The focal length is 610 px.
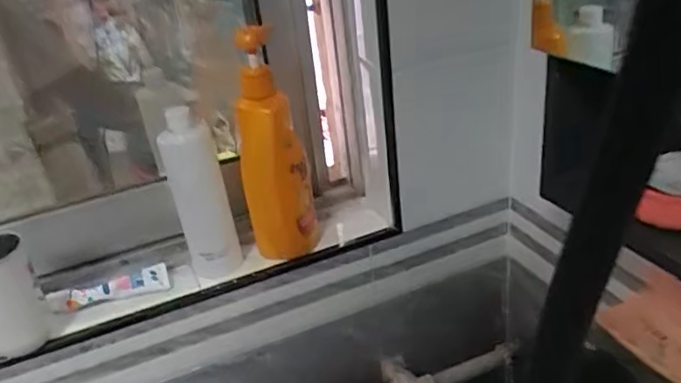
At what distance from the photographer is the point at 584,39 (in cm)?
92.1

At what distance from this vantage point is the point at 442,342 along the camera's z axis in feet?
3.07

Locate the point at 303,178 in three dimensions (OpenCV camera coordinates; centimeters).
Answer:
(-4.7, -1.6, 77.5)

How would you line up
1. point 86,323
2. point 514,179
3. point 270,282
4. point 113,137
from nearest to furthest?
1. point 86,323
2. point 270,282
3. point 514,179
4. point 113,137

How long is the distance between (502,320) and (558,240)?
15.0 cm

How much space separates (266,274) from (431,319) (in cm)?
28.9

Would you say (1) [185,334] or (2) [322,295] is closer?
(1) [185,334]

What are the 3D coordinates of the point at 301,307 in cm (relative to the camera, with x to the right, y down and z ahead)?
(-5.3, 15.5, 81.3)

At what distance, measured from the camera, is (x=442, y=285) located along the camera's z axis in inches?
36.03

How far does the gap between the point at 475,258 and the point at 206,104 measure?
480mm

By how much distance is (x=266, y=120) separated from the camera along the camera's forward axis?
74.9 centimetres

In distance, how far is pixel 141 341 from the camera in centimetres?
71.1

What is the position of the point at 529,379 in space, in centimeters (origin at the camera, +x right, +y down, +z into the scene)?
(21.8, 21.8, 70.2)

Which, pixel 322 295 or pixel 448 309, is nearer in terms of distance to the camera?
pixel 322 295

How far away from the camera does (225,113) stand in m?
0.92

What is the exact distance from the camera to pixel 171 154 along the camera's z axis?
0.73 meters

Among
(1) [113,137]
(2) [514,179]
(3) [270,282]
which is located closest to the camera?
(3) [270,282]

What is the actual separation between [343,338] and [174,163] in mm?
343

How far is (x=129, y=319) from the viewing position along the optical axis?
71.5 centimetres

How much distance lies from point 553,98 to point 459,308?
432 mm

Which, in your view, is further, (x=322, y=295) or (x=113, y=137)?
(x=113, y=137)

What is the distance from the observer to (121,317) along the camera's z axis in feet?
2.34

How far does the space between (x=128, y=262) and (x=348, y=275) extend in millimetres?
292
